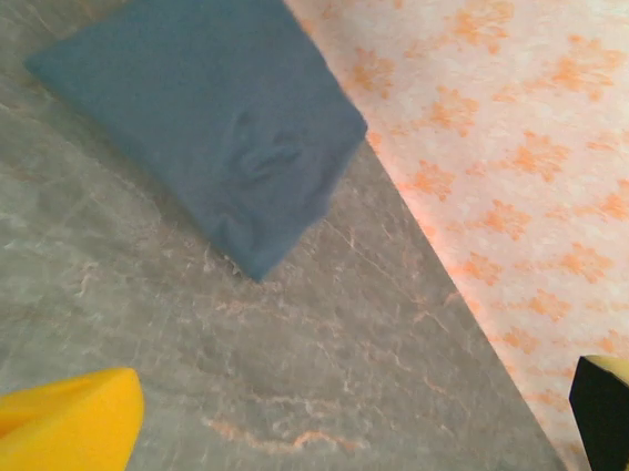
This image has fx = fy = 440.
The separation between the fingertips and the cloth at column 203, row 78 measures 0.272 metres.
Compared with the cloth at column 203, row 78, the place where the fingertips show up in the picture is lower.
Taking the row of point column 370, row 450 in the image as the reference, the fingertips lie above it.
